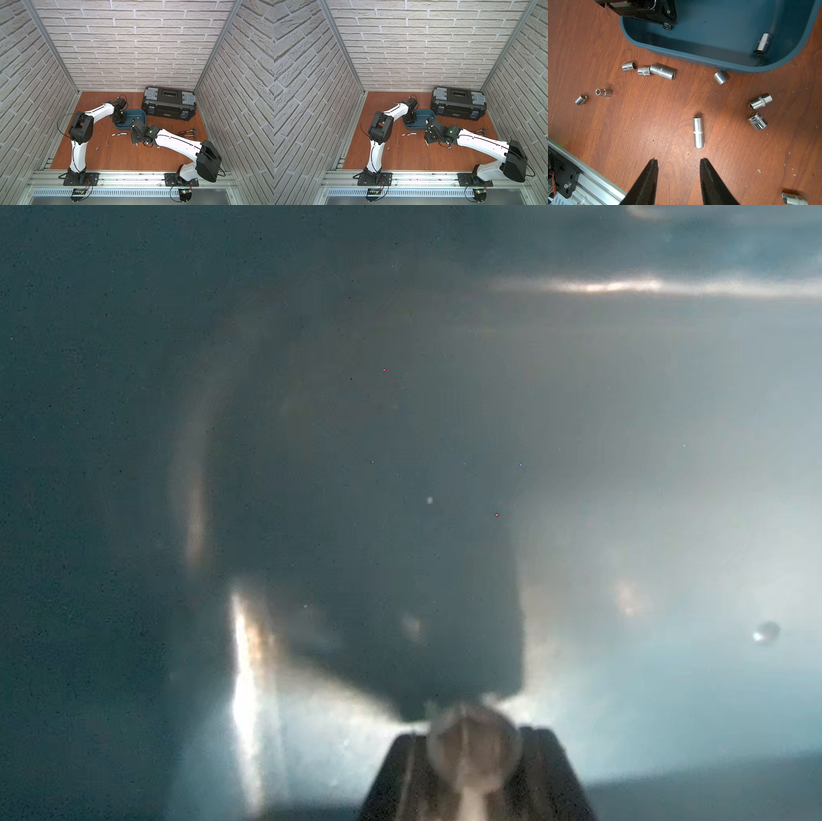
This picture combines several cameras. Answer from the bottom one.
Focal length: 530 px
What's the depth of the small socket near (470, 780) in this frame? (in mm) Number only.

82

